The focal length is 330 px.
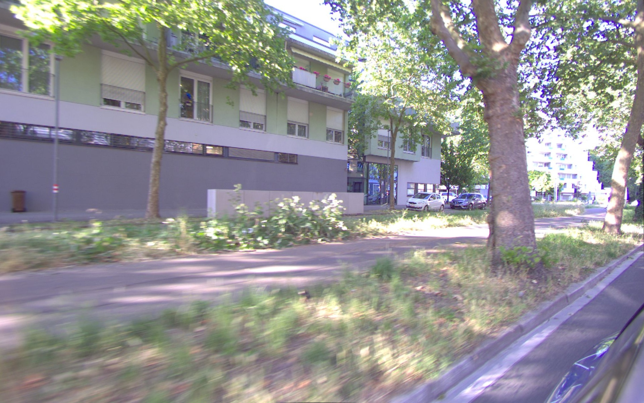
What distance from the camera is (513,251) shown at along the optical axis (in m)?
5.27

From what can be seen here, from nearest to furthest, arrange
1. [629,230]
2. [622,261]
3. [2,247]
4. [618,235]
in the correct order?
[2,247] < [622,261] < [618,235] < [629,230]

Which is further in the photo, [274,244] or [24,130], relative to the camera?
[24,130]

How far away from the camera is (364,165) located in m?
29.7

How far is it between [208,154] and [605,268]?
738 inches

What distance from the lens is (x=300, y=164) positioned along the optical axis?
81.3 ft

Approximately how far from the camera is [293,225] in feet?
29.3

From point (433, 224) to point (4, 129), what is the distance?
18.2m

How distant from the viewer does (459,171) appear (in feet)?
134

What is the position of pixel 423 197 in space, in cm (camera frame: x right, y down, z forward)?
(816, -1, 2566)

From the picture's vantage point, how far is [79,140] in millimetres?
18816

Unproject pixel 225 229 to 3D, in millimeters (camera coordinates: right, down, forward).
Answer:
(-2103, 705, 7612)

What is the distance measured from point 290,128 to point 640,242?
19583 millimetres

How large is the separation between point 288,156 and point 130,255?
1876cm

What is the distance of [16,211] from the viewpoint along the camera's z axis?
1422cm

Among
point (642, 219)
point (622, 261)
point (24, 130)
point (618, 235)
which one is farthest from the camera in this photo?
point (642, 219)

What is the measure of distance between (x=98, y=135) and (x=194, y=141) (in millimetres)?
5061

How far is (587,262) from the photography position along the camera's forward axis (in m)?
6.80

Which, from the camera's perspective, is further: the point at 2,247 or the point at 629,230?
the point at 629,230

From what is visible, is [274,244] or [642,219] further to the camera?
[642,219]

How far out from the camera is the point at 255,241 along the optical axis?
7253 millimetres

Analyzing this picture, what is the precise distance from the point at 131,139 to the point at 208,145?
4.40 m

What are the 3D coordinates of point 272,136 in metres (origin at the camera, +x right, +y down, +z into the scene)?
(-3.14, -4.11, 23.16)
